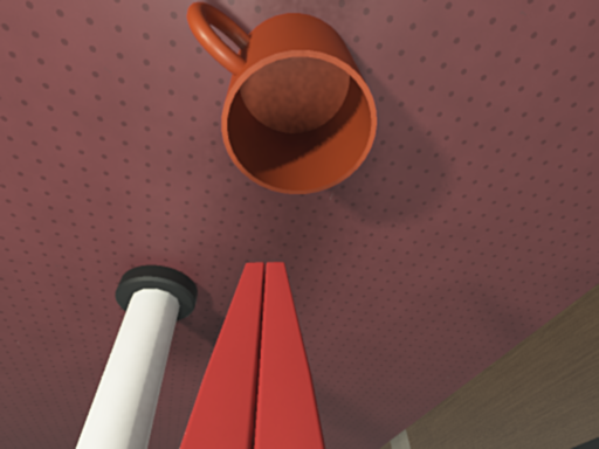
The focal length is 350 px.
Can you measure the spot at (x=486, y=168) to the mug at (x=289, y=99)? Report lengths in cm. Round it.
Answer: ~20 centimeters.
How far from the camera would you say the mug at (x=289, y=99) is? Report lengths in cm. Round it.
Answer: ~27 centimeters.
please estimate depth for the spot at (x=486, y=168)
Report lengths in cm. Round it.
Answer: ~33 centimeters.
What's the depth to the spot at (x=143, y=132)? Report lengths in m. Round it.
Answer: ~0.29 meters.
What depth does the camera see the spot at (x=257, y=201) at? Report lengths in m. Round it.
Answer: ~0.34 meters.
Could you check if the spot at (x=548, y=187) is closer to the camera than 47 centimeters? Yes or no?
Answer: Yes.
